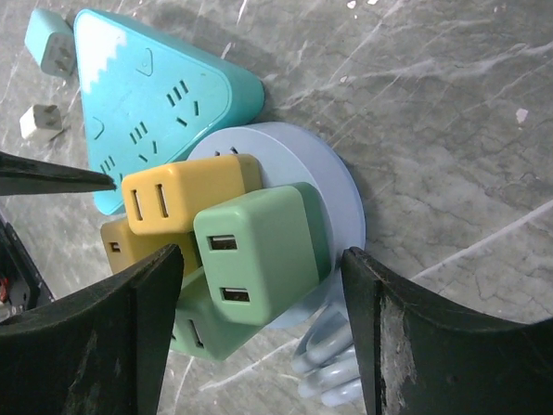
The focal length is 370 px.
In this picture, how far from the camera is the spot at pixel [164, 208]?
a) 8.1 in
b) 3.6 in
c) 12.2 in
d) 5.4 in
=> d)
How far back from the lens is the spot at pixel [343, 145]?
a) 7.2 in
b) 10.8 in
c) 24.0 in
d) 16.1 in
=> a)
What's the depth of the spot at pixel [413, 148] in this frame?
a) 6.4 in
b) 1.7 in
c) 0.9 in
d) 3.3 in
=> a)
